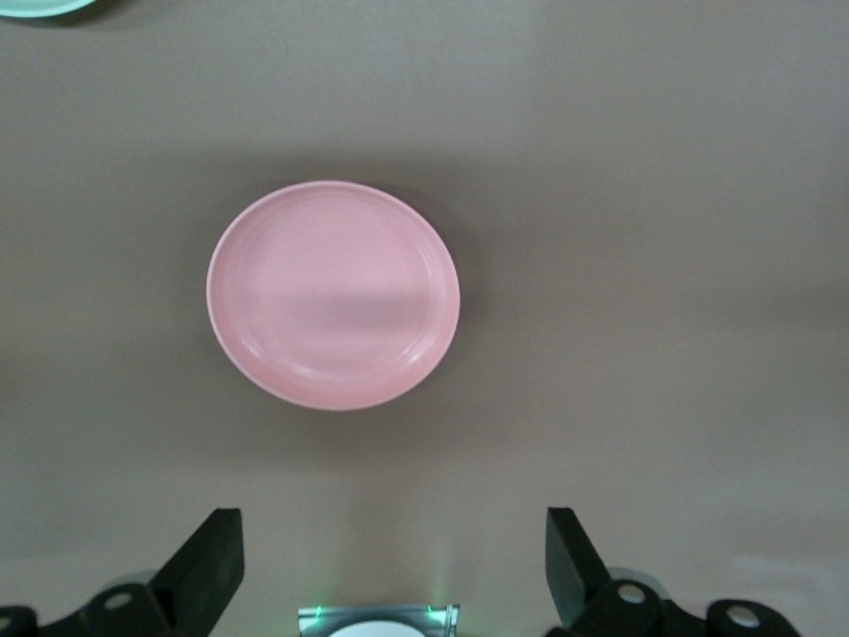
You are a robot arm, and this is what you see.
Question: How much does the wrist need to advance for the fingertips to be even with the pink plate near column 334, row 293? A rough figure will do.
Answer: 271 mm.

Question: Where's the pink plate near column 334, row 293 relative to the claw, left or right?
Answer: Left.

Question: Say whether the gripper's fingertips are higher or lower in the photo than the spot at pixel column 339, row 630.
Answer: Higher.

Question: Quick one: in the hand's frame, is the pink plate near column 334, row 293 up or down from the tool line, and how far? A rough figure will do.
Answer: Up by 64 mm.

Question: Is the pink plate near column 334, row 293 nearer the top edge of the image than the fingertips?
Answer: Yes.

